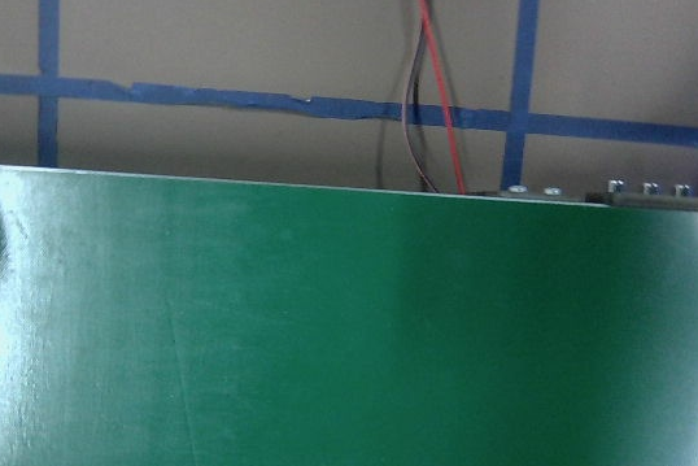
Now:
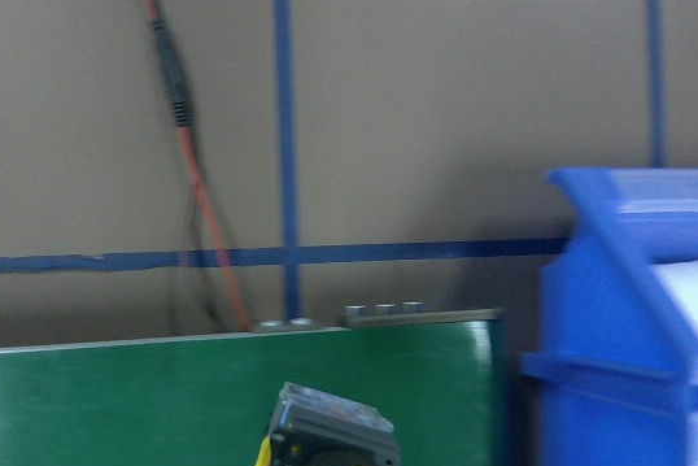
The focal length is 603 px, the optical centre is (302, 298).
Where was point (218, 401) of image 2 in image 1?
[451, 267]
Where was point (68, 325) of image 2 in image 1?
[267, 171]
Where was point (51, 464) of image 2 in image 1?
[269, 308]
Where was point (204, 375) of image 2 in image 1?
[440, 236]
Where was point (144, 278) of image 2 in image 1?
[353, 129]
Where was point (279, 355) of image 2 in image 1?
[526, 224]
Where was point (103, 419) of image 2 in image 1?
[327, 269]
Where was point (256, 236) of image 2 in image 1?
[482, 96]
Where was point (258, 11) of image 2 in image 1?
out of view
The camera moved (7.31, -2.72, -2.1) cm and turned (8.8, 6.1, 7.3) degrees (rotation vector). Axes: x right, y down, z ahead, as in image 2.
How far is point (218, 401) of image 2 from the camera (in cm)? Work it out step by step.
Same point in image 1: (451, 267)
Lens distortion: small
With the camera's turn undone = (451, 267) rotated by (-8.8, -6.1, -7.3) degrees = (385, 345)
Parallax in x = 385 - 218 = 167 px
Pixels from centre = 385 - 302 = 83 px
Depth = (focal length · move right - pixels from centre · move ahead) / parallax = (603 · 7.31 - 83 · (-2.1)) / 167 = (4407.93 - (-174.3)) / 167 = 4582.23 / 167 = 27.4 cm
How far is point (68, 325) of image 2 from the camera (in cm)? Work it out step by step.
Same point in image 1: (267, 171)
Lens distortion: small
With the camera's turn undone = (267, 171) rotated by (-8.8, -6.1, -7.3) degrees = (193, 274)
Parallax in x = 193 - 68 = 125 px
Pixels from centre = 193 - 302 = -109 px
Depth = (focal length · move right - pixels from centre · move ahead) / parallax = (603 · 7.31 - (-109) · (-2.1)) / 125 = (4407.93 - 228.9) / 125 = 4179.03 / 125 = 33.4 cm
